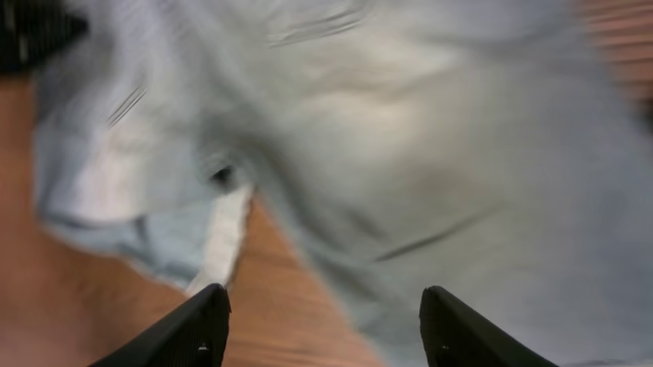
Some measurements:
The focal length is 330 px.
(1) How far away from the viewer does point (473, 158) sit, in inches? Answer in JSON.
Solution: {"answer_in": 8.7}
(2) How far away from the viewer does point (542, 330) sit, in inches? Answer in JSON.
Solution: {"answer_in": 8.9}
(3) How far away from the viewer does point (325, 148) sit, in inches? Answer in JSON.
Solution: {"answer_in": 10.2}
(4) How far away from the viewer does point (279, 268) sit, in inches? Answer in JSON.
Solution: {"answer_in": 11.8}
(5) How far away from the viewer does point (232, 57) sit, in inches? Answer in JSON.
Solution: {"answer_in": 10.7}
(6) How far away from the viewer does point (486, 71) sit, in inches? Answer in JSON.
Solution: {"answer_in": 8.1}
